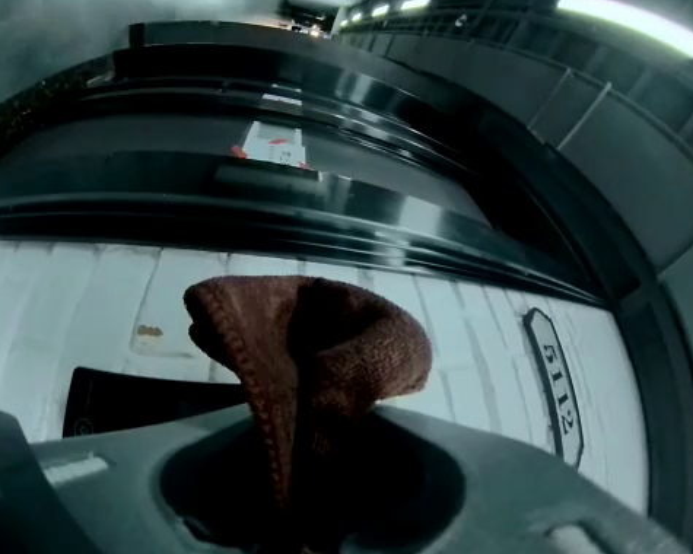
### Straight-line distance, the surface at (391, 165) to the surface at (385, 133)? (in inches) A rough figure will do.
That's roughly 7 in.

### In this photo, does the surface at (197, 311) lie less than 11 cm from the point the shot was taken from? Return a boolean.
True

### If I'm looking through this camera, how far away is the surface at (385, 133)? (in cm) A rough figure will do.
Roughly 99 cm.

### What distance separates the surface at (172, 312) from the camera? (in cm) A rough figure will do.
Looks like 13 cm.

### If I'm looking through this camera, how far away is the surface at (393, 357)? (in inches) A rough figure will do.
I'd estimate 3 in.

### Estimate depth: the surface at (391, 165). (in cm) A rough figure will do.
Its depth is about 97 cm.

